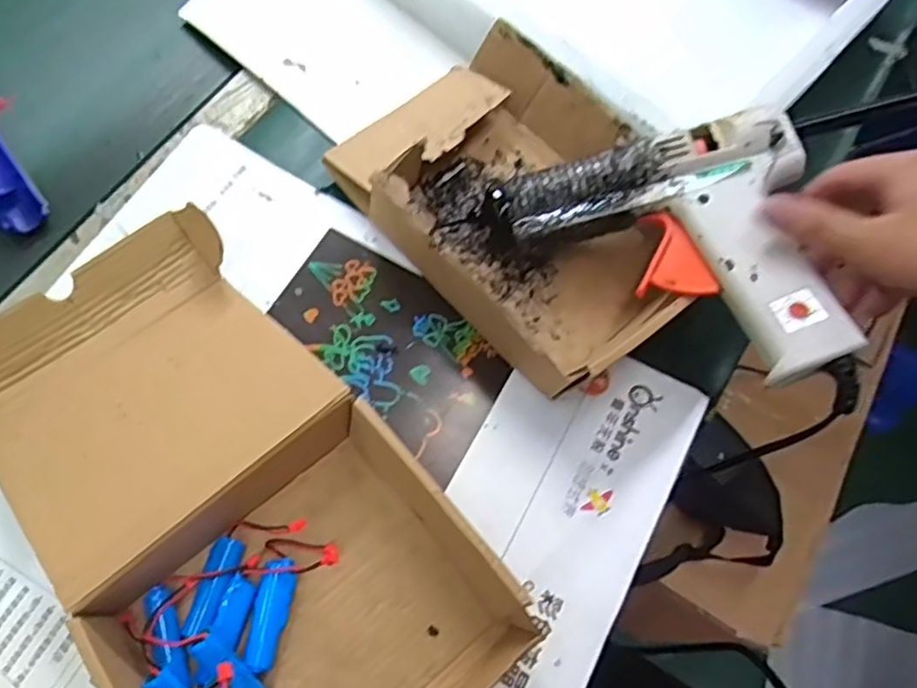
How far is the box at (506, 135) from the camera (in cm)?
41.4
